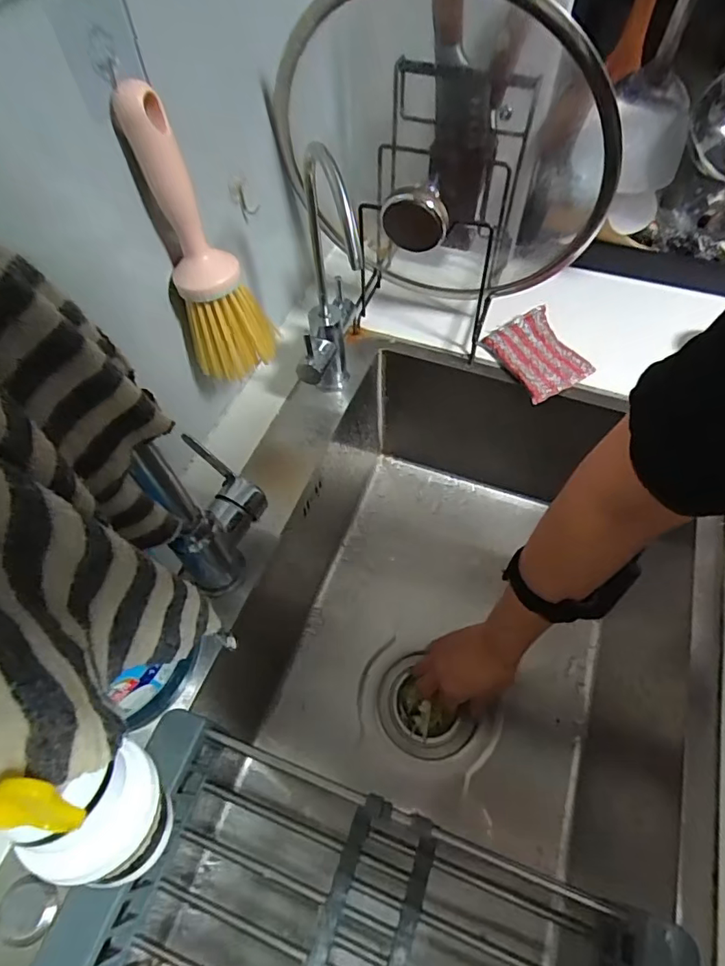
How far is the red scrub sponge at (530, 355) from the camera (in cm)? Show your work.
Opposite edges: (509, 321), (565, 391)
Real span across the view: about 10.2 cm
Apparent span = sqrt((565 - 509)^2 + (391 - 321)^2) = 90 px
Focal length: about 520 px
Depth = focal length * real span / apparent span = 520 * 10.2 / 90 = 58.9 cm
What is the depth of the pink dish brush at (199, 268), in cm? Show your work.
Opposite edges: (111, 92), (252, 373)
Real span across the view: about 23.9 cm
Apparent span = sqrt((252 - 111)^2 + (373 - 92)^2) = 314 px
Depth = focal length * real span / apparent span = 520 * 23.9 / 314 = 39.6 cm
